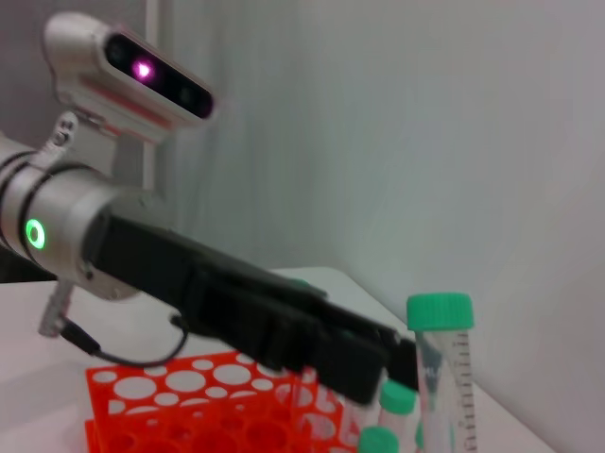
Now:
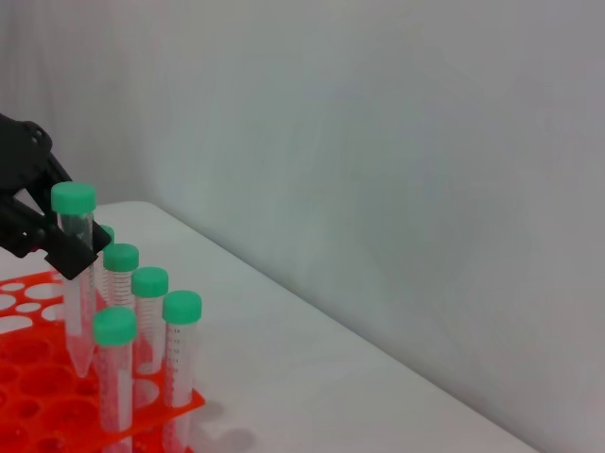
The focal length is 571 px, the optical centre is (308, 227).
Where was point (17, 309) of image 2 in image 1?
[252, 381]
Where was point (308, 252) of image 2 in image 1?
[519, 361]
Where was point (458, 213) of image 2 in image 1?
out of view
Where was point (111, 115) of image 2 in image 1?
[314, 183]
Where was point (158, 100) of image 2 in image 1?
[366, 178]
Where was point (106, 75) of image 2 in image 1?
[316, 146]
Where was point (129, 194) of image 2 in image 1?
[319, 258]
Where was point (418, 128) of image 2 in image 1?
out of view
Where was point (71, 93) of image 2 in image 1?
[277, 157]
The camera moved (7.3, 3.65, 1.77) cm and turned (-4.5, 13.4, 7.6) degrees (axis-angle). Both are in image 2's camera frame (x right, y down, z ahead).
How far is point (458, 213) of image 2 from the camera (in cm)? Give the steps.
Same point in image 1: out of view, so can't triangulate
Depth by eye ≈ 40.1 cm
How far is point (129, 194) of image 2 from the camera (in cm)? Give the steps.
Same point in image 1: (319, 258)
Lens distortion: small
Without the rotation = (319, 258) rotated by (4.5, -13.4, -7.6) degrees = (185, 220)
Disparity in x = 185 − 129 = 56 px
Pixels from centre = 185 − 308 = -123 px
Depth = (focal length × move right − pixels from centre × move ahead) ÷ disparity = (571 × 7.3 − (-123) × 1.77) ÷ 56 = (4168.3 − (-217.71)) ÷ 56 = 4386.01 ÷ 56 = 78.3 cm
